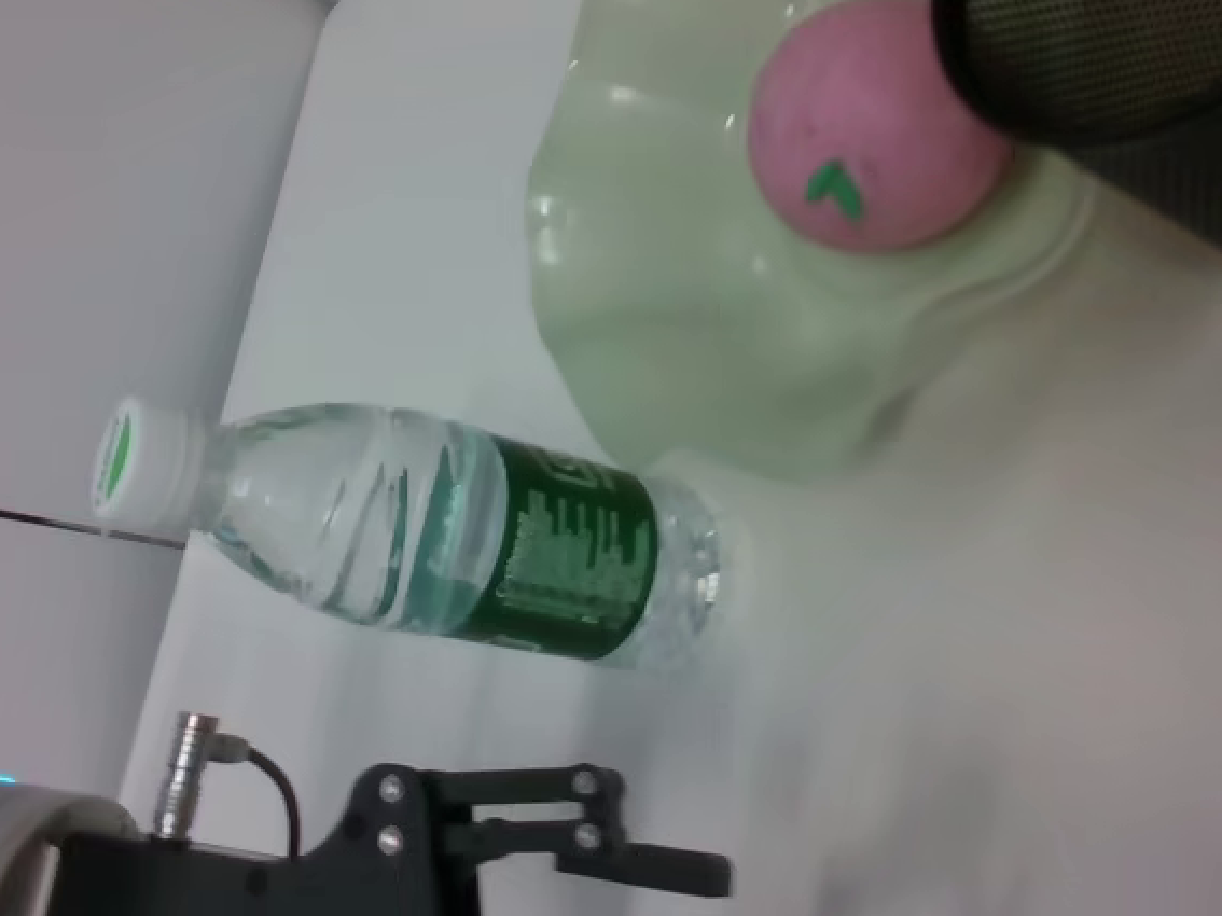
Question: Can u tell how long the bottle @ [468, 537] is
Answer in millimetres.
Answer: 178 millimetres.

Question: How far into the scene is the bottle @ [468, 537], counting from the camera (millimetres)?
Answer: 341 millimetres.

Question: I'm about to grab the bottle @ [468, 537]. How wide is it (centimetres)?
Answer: 5.7 centimetres.

